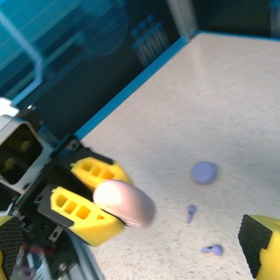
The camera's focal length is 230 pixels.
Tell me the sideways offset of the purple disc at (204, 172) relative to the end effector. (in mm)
152 mm right

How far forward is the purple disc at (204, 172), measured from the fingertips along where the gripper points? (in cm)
31.2 cm

